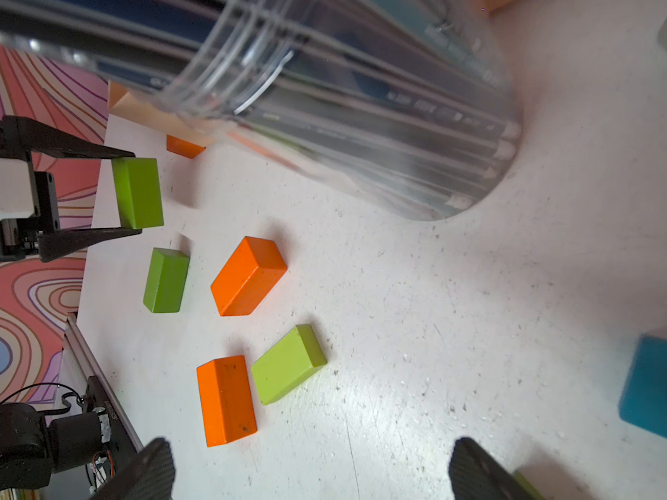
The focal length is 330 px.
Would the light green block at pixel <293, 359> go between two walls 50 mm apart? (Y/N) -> Y.
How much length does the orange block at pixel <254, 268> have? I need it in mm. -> About 68 mm.
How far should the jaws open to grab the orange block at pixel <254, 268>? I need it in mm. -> About 39 mm.
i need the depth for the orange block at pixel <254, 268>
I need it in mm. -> About 239 mm.
